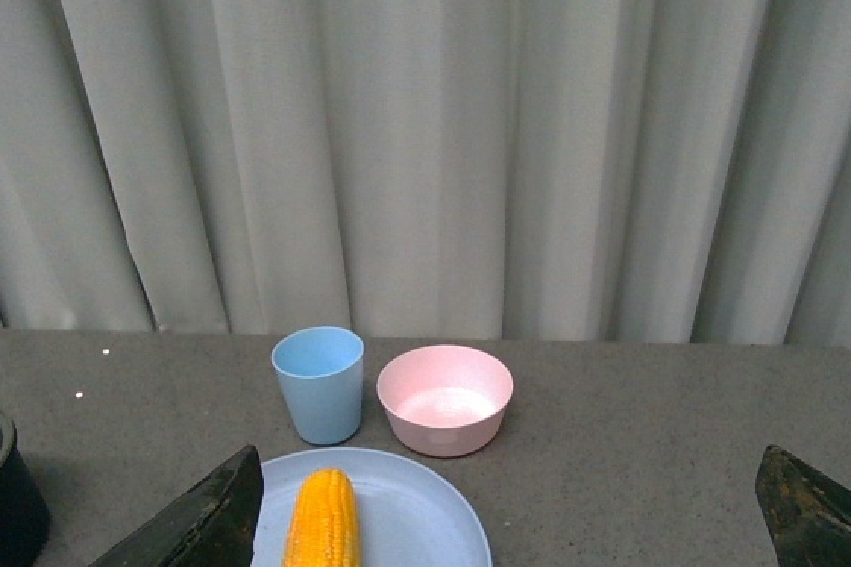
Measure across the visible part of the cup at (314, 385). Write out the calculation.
Actual size ≈ 6.6 cm
Opposite edges: (281, 385), (361, 385)
Size in pixels = 361 - 281 = 80 px
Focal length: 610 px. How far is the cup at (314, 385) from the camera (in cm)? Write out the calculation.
Distance = focal length × actual size / size in pixels = 610 × 6.6 / 80 = 50.3 cm
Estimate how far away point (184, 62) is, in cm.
55.2
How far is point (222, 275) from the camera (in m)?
0.66
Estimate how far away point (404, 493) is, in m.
0.46
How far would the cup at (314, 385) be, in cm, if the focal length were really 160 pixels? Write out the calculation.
Distance = focal length × actual size / size in pixels = 160 × 6.6 / 80 = 13.2 cm
